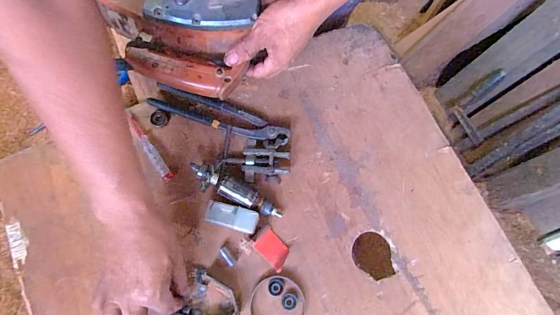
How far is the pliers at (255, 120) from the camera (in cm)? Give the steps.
Edge pixels: (146, 98), (285, 143)
True span parallel to the image plane ~ 22.0 cm
Span in pixels = sqrt((285 - 146)**2 + (143 - 98)**2) = 146 px
Focal length ~ 340 px
Depth = focal length * true span / span in pixels = 340 * 22.0 / 146 = 51.2 cm
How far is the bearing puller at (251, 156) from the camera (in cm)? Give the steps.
Edge pixels: (213, 166), (289, 167)
True span parallel to the image plane ~ 10.9 cm
Span in pixels = sqrt((289 - 213)**2 + (167 - 166)**2) = 76 px
Depth = focal length * true span / span in pixels = 340 * 10.9 / 76 = 48.8 cm
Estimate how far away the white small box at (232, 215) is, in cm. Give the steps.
Edge pixels: (206, 209), (257, 224)
True span parallel to the image plane ~ 7.4 cm
Span in pixels = sqrt((257 - 206)**2 + (224 - 209)**2) = 53 px
Depth = focal length * true span / span in pixels = 340 * 7.4 / 53 = 47.5 cm
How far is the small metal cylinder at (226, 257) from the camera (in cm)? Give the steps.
Edge pixels: (221, 247), (233, 266)
True span parallel to the image plane ~ 3.1 cm
Span in pixels = sqrt((233 - 221)**2 + (266 - 247)**2) = 22 px
Depth = focal length * true span / span in pixels = 340 * 3.1 / 22 = 47.9 cm
